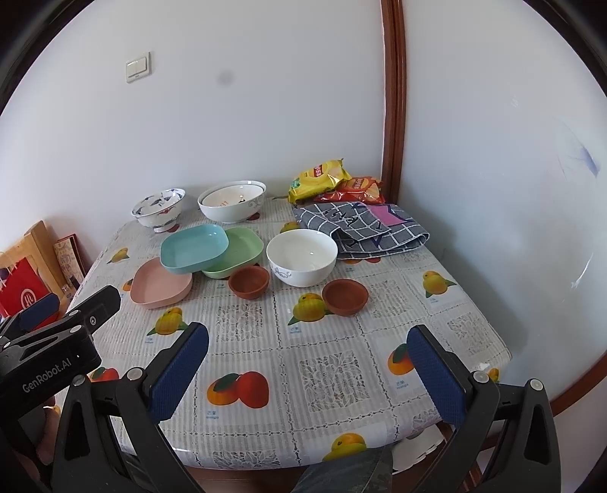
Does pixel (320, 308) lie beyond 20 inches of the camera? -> No
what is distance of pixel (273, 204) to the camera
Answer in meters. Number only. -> 0.691
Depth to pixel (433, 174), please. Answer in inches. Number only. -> 22.8
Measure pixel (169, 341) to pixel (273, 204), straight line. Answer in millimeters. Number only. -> 498
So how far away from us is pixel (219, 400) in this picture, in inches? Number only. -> 9.7
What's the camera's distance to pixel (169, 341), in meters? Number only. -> 0.307
